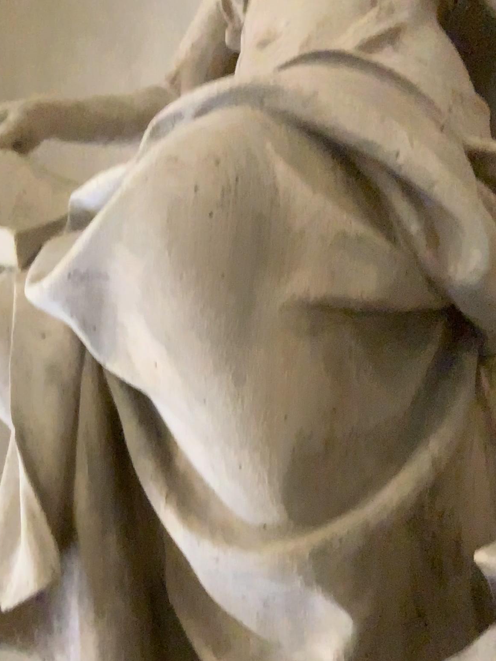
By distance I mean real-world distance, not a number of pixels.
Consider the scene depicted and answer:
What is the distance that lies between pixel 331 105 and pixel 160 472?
61 centimetres

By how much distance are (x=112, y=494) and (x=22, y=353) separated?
0.98 ft

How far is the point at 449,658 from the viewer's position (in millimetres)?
954

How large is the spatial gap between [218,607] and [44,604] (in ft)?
1.10

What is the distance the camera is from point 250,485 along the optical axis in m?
0.93

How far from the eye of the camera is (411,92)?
137 centimetres

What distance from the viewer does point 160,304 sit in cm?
91

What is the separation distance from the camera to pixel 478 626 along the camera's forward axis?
1.05 meters

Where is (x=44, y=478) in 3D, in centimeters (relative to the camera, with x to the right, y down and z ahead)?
(-33, 24, 114)

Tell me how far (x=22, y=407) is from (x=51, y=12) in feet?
7.93

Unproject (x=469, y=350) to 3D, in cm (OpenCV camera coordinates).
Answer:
(40, 3, 122)

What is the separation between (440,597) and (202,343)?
2.10ft

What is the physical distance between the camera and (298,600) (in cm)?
98

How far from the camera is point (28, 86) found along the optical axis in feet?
9.59

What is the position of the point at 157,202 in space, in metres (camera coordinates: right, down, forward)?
(-0.12, -0.16, 0.89)

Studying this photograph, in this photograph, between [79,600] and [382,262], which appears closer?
[382,262]

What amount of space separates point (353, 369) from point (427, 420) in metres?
0.20

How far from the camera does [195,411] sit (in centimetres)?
93

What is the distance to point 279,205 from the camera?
0.94 meters

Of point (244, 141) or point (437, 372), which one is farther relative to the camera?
point (437, 372)

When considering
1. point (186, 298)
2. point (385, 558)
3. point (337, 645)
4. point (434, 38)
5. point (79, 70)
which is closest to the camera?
point (186, 298)

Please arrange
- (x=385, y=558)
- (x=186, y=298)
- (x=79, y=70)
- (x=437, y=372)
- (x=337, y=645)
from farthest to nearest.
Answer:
1. (x=79, y=70)
2. (x=437, y=372)
3. (x=385, y=558)
4. (x=337, y=645)
5. (x=186, y=298)

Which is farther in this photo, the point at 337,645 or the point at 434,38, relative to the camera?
the point at 434,38
